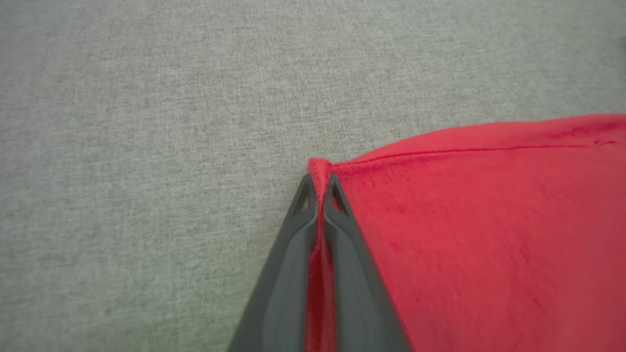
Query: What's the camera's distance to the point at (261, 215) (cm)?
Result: 9.3 centimeters.
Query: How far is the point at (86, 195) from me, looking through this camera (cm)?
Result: 9.1 centimeters.
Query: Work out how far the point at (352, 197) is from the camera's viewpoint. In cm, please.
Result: 9.7 centimeters.
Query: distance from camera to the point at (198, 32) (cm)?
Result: 12.3 centimeters.
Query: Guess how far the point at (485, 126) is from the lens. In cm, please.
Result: 11.2 centimeters.
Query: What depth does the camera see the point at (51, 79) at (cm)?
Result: 10.8 centimeters.
